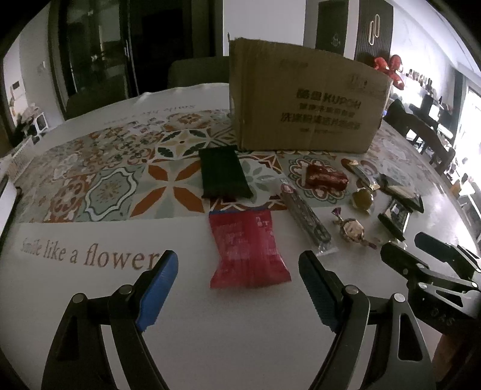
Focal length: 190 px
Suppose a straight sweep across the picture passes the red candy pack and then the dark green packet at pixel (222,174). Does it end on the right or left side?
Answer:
left
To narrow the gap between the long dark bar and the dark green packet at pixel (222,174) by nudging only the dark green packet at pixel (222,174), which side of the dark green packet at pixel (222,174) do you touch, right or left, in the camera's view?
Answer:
left
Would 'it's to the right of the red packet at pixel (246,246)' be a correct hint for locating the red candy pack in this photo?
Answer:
yes
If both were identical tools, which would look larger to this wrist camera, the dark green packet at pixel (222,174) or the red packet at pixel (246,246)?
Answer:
the red packet
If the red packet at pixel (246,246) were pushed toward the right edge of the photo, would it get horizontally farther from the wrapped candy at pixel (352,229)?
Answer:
no
